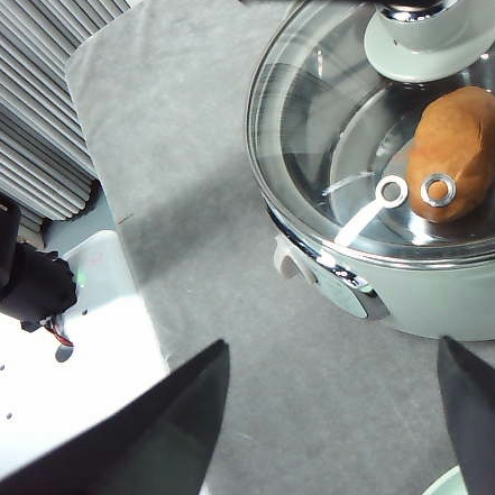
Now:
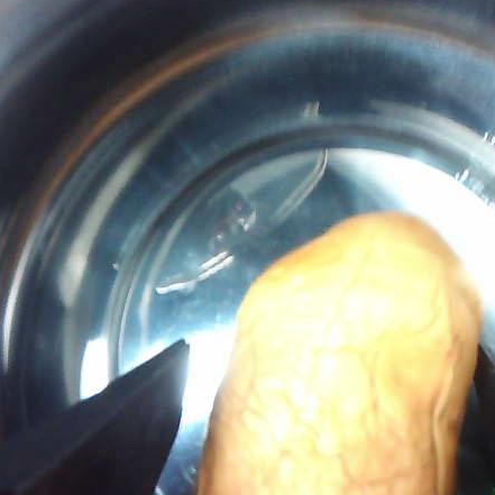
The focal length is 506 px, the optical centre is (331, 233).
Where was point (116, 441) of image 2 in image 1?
on the gripper
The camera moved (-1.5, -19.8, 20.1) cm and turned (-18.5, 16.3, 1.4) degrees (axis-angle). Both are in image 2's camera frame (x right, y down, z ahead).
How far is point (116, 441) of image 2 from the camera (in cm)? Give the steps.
Same point in image 1: it moves with the camera, so can't triangulate
Depth by eye: about 8.8 cm
